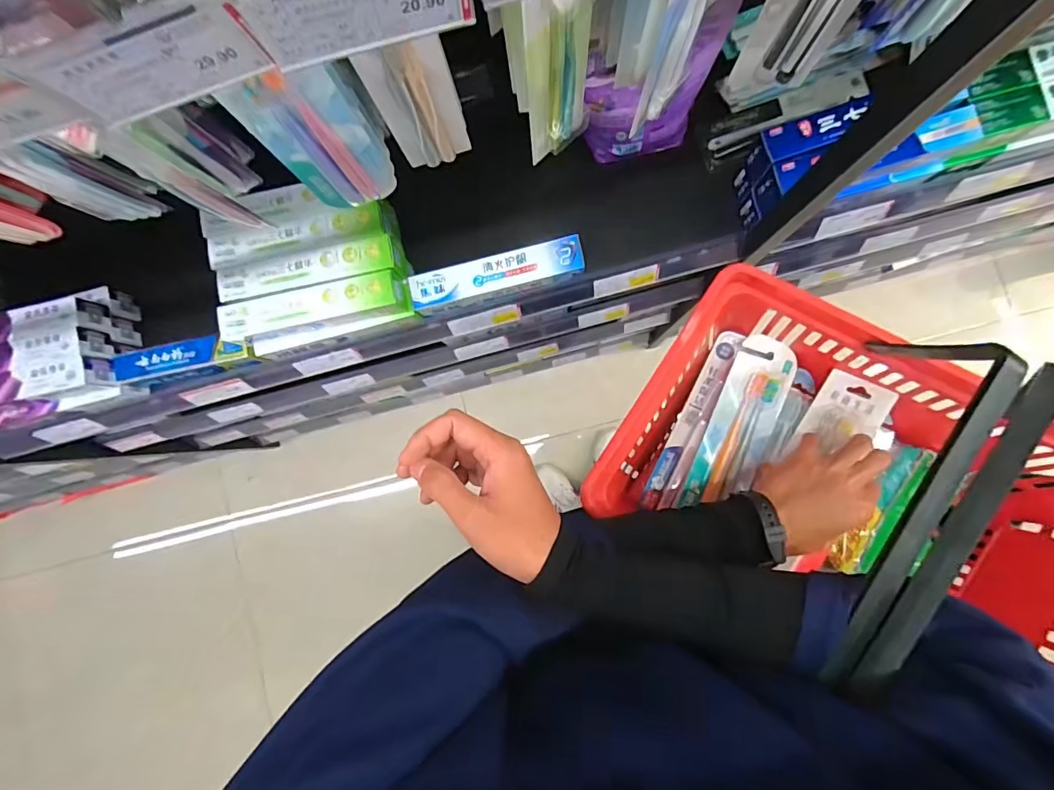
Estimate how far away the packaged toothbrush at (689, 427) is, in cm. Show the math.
Opposite edges: (734, 332), (651, 508)
True size parallel to the image plane ≈ 22.1 cm
Size in the image = √((734 − 651)² + (508 − 332)²) = 195 px
Focal length ≈ 480 px
Distance = focal length × true size ÷ size in the image = 480 × 22.1 ÷ 195 = 54.4 cm
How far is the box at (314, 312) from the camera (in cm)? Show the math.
Opposite edges: (219, 335), (409, 294)
True size parallel to the image plane ≈ 24.9 cm
Size in the image = √((409 − 219)² + (335 − 294)²) = 194 px
Distance = focal length × true size ÷ size in the image = 480 × 24.9 ÷ 194 = 61.6 cm
